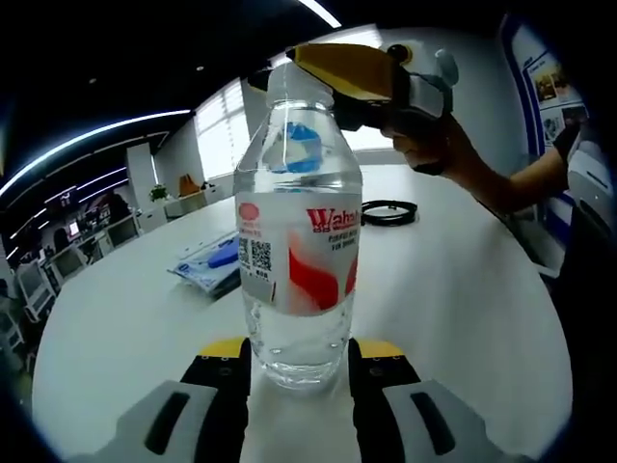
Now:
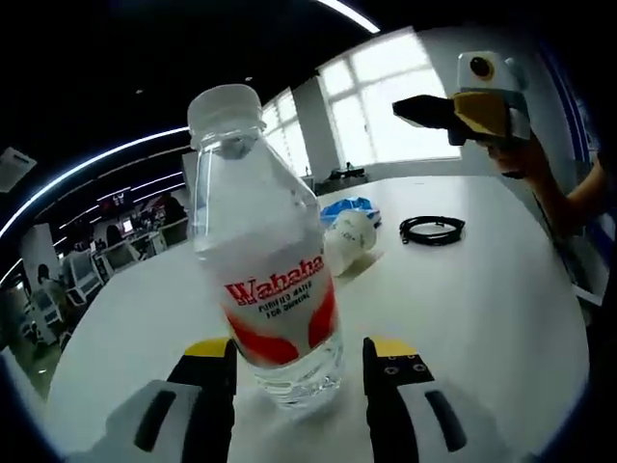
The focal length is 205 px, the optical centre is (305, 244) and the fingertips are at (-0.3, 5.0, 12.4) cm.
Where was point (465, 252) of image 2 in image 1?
[420, 232]
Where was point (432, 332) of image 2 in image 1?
[398, 312]
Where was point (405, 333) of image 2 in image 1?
[374, 319]
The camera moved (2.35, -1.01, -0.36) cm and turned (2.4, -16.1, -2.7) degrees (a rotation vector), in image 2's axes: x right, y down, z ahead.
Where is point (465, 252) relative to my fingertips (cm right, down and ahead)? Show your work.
Match in image 1: (420, 232)
Lens distortion: too large to triangulate
Estimated depth ≈ 23.7 cm
Right of the camera ≈ 23.9 cm
Down from the camera ≈ 1.2 cm
Offset = (right, down, depth) − fingertips = (23.9, 1.2, 23.7) − (-0.3, 5.0, 12.4) = (24.2, -3.8, 11.3) cm
Between the fingers? no
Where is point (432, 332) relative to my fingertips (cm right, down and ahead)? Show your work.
Match in image 1: (398, 312)
Lens distortion: too large to triangulate
Estimated depth ≈ 13.9 cm
Right of the camera ≈ 10.9 cm
Down from the camera ≈ 7.6 cm
Offset = (right, down, depth) − fingertips = (10.9, 7.6, 13.9) − (-0.3, 5.0, 12.4) = (11.2, 2.6, 1.5) cm
Between the fingers? no
